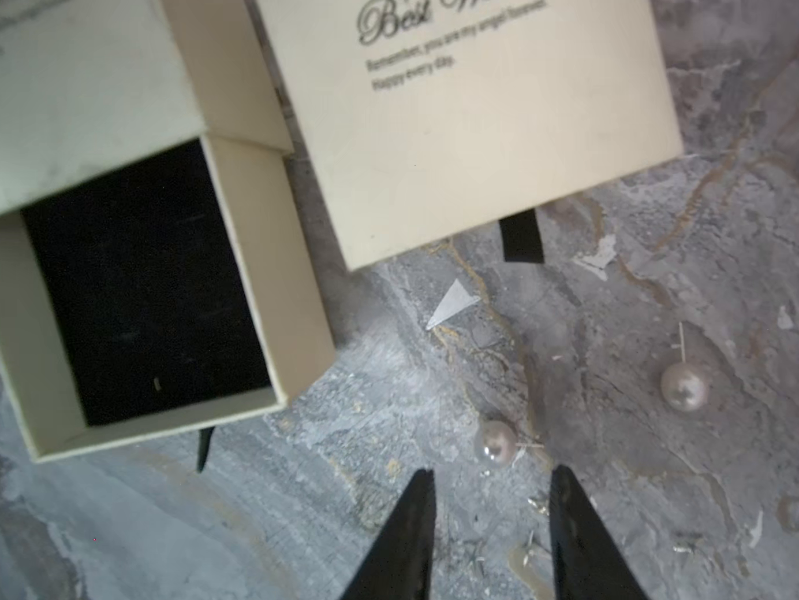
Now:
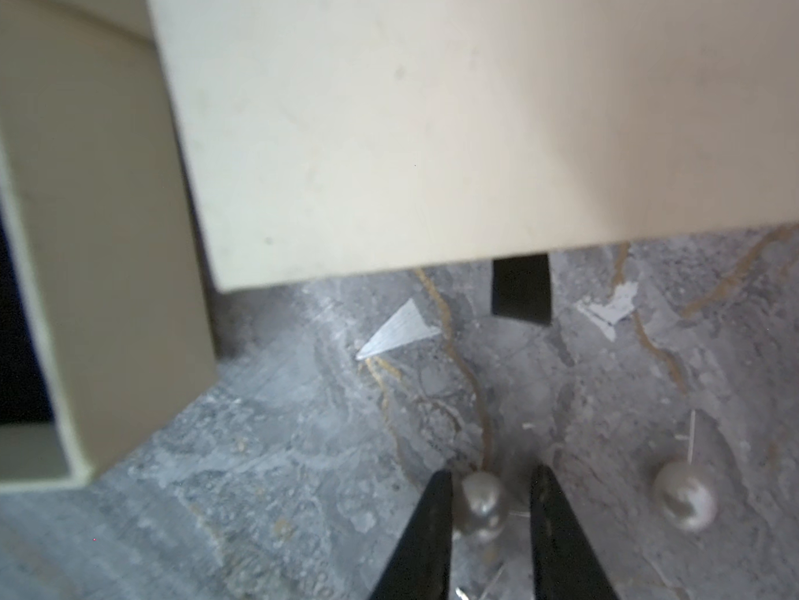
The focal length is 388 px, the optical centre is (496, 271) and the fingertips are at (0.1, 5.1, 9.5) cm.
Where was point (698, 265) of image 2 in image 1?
[656, 212]
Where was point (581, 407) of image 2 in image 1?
[593, 336]
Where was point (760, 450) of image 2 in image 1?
[744, 345]
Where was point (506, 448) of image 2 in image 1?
[544, 377]
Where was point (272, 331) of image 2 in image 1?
[368, 320]
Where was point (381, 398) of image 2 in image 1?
[448, 355]
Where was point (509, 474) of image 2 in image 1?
[550, 398]
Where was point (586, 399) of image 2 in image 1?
[596, 328]
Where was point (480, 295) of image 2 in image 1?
[503, 266]
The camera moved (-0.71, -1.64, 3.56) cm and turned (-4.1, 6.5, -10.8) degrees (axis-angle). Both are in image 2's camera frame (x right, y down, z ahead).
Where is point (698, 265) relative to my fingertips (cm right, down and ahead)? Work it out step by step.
Match in image 1: (656, 212)
Lens distortion: small
Without the rotation = (656, 212) rotated by (4.1, -6.5, 10.8) degrees = (619, 213)
Parallax in x = 619 - 698 = -79 px
Pixels from centre = 619 - 496 = 123 px
Depth = (focal length · move right - pixels from centre · move ahead) / parallax = (388 · (-0.71) - 123 · 3.56) / (-79) = (-275.48 - 437.88) / (-79) = -713.36 / (-79) = 9.0 cm
Right of the camera = (x - centre x) · depth / focal length = (698 - 496) · 9.0 / 388 = 4.7 cm
Down from the camera = (y - centre y) · depth / focal length = (265 - 271) · 9.0 / 388 = -0.1 cm
Offset = (right, down, depth) - fingertips = (4.7, -0.1, 9.0) - (0.1, 5.1, 9.5) = (4.6, -5.2, -0.5) cm
Is that point where the fingertips would close? no
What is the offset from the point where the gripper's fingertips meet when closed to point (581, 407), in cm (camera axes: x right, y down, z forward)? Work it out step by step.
Match in image 1: (593, 336)
Lens distortion: small
Without the rotation = (593, 336) rotated by (4.1, -6.5, 10.8) degrees = (536, 319)
Parallax in y = 319 - 407 = -88 px
Pixels from centre = 319 - 271 = 48 px
Depth = (focal length · move down - pixels from centre · move ahead) / parallax = (388 · (-1.64) - 48 · 3.56) / (-88) = (-636.32 - 170.88) / (-88) = -807.2 / (-88) = 9.2 cm
Right of the camera ≈ 2.0 cm
Down from the camera ≈ 3.0 cm
Offset = (right, down, depth) - fingertips = (2.0, 3.0, 9.2) - (0.1, 5.1, 9.5) = (1.9, -2.1, -0.3) cm
Is that point where the fingertips would close? no
